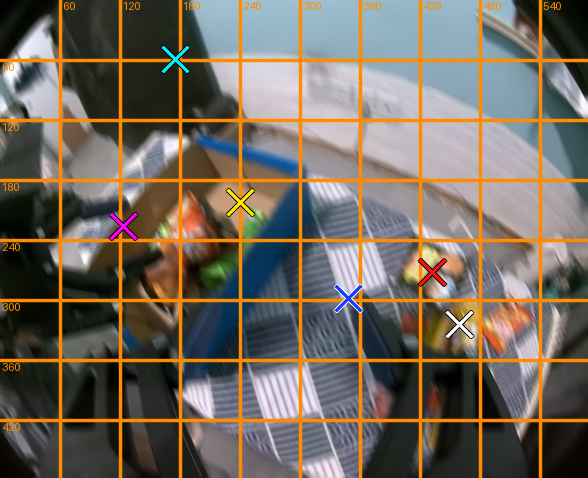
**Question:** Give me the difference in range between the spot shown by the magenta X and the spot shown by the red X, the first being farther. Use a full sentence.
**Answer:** Taking the spot shown by the red X as the reference, the spot shown by the magenta X is farther away by 49 mm.

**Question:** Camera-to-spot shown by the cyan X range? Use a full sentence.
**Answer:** The camera sees the spot shown by the cyan X at a depth of 639 mm.

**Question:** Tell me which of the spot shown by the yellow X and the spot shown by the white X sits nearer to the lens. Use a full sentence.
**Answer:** Looking at the spot shown by the yellow X and the spot shown by the white X, the camera sits closer to the spot shown by the white X.

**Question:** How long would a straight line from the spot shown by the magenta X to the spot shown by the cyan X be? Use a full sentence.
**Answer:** The direct distance between the spot shown by the magenta X and the spot shown by the cyan X works out to 823 mm.

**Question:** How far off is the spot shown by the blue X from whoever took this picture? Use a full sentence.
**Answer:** The spot shown by the blue X is at a depth of 301 mm.

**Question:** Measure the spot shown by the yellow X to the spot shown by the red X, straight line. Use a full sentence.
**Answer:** The spot shown by the red X lies at a distance from the spot shown by the yellow X of about 332 mm.

